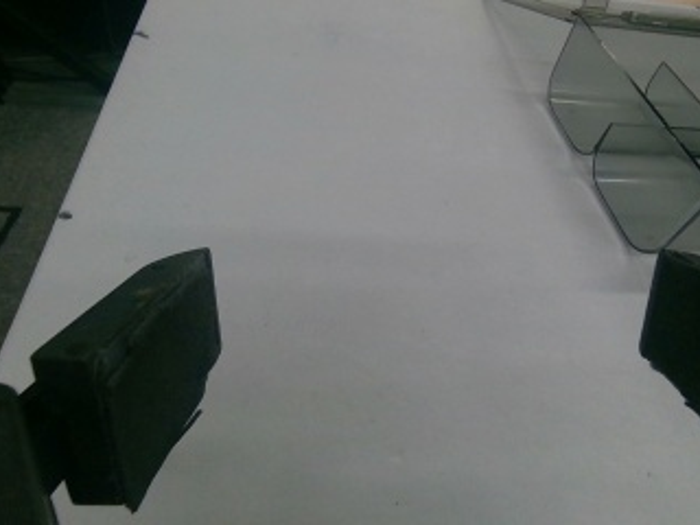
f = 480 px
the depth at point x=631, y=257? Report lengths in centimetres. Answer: 19.3 centimetres.
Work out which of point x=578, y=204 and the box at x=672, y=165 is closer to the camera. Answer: The box at x=672, y=165.
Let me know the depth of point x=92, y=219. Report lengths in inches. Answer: 7.0 inches.
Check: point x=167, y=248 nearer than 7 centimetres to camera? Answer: No.
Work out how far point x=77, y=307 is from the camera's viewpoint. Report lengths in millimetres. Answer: 156 millimetres.
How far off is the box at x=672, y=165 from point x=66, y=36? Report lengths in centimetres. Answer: 142.7 centimetres.
